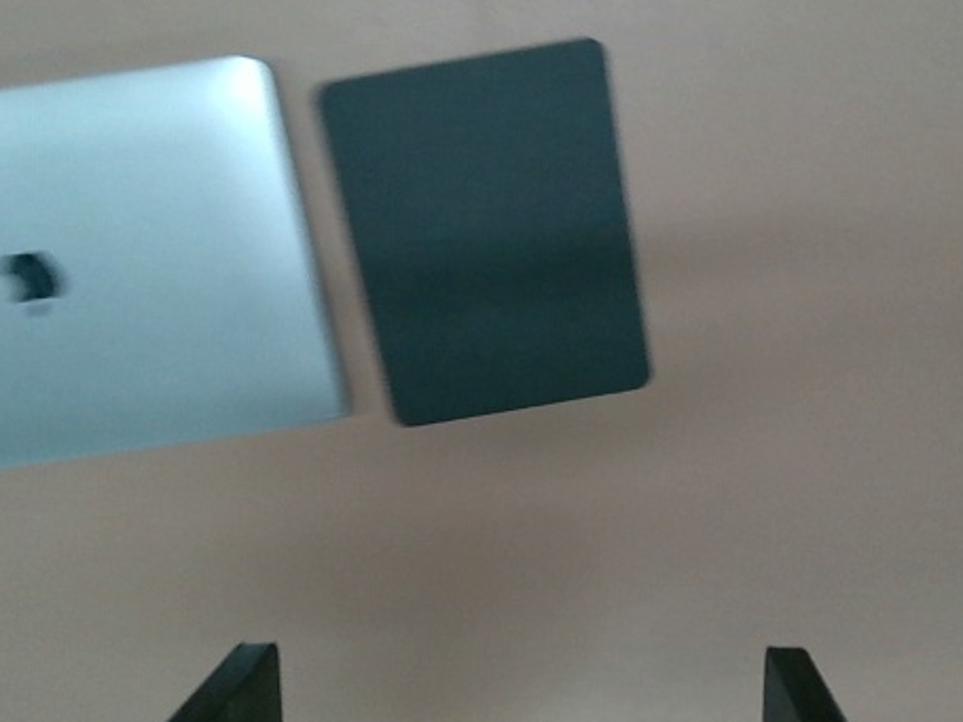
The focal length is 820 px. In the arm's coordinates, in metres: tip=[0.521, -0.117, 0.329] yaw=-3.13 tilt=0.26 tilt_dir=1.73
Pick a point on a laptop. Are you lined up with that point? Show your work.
Laptop: at (94, 293)
Spot straight below the gripper: (533, 265)
Error right in the picture ≈ -0.250 m
Error up in the picture ≈ -0.005 m
Picture right, in the arm's axes = (cos(yaw), sin(yaw)) = (cos(-3.13), sin(-3.13)) = (-1.000, -0.012)
Picture up, in the arm's axes = (-sin(yaw), cos(yaw)) = (0.012, -1.000)
Move = error right × picture right + error up × picture up = -0.250 × (-1.000, -0.012) + (-0.005) × (0.012, -1.000) = (0.250, 0.008) m
New position = tip + move = (0.521, -0.117) + (0.250, 0.008) = (0.771, -0.109) m
Length of the move = √(0.250² + 0.008²) = 0.250 m
Lined up (within 0.02 m)? 0.250 ≥ 0.02, so no
